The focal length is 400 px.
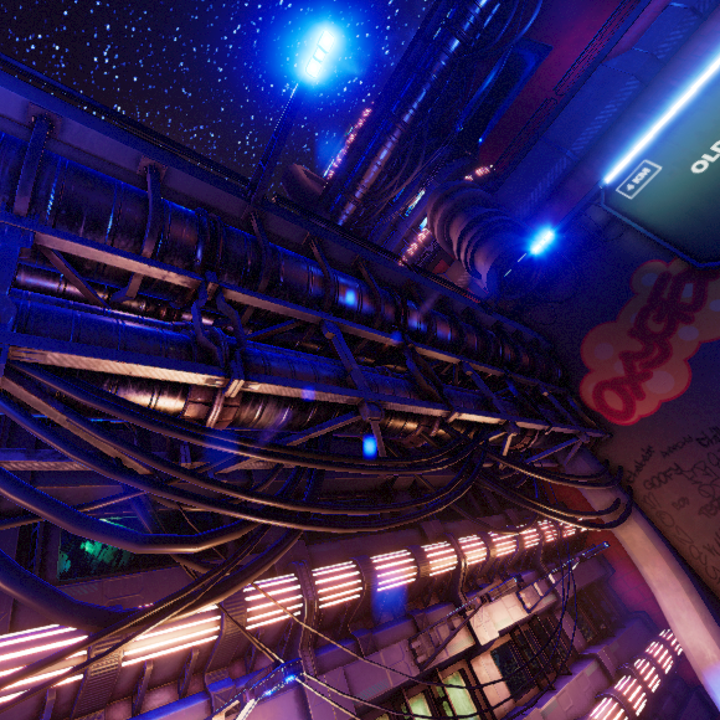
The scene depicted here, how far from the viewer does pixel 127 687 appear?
5.82 metres

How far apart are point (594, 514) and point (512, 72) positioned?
39174mm

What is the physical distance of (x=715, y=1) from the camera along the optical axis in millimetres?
17374

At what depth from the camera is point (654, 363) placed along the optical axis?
15.1 meters

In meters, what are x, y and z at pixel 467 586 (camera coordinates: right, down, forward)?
(3.17, 6.70, 11.74)

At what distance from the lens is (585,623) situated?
14.2 meters

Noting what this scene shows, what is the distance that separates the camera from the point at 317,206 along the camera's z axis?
4206 centimetres

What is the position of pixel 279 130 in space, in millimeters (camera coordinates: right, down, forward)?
(-1559, -4458, 7733)

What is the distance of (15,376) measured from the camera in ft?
12.8

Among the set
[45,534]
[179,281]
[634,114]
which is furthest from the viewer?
[634,114]

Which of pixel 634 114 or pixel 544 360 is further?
pixel 634 114

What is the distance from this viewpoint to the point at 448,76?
3719 cm

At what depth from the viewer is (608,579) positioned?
16667mm

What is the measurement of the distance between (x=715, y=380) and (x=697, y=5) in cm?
1692

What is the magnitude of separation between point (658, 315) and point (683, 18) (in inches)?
555

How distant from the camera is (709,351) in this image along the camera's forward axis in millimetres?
14034

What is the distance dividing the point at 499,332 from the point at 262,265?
10840 mm

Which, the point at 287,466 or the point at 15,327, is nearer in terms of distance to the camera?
the point at 15,327

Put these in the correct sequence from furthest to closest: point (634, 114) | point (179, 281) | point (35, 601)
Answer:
point (634, 114) → point (179, 281) → point (35, 601)

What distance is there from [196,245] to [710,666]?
1579 cm

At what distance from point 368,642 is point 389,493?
469cm

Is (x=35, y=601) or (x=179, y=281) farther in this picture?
(x=179, y=281)

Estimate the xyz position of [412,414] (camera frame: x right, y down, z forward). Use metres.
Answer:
(1.13, 1.16, 8.54)
